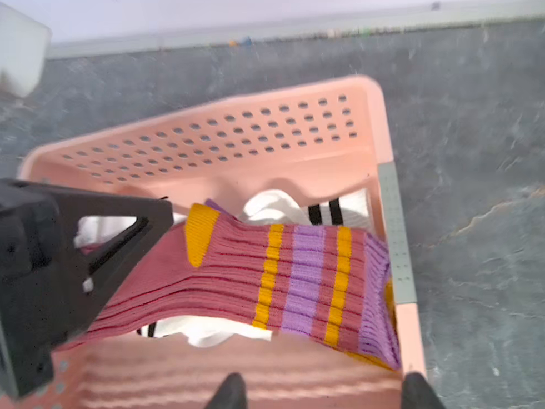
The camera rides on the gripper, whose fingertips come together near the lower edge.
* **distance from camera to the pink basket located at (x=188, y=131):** 12 in.
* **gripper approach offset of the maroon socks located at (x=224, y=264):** 6 in.
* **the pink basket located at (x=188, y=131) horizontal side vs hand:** Left.
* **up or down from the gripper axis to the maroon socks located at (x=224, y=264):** Down.
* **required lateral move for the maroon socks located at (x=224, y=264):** Left.
